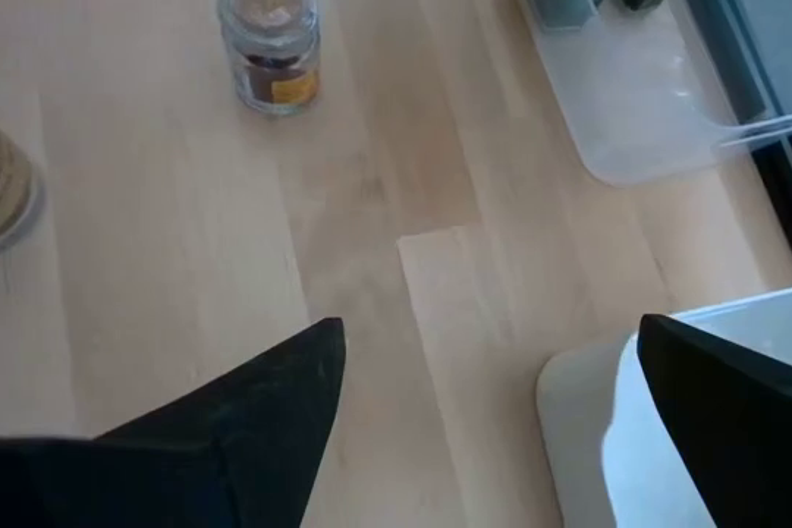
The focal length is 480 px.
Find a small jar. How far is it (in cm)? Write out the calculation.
Location: (269, 27)
Endpoints: (229, 57), (319, 57)
Span in the image = 319 - 229 = 90 px
Actual span ~ 3.7 cm
Depth = focal length * actual span / span in the image = 480 * 3.7 / 90 = 19.7 cm
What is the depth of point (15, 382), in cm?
18.2
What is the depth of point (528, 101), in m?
0.275
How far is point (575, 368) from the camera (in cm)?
19.3
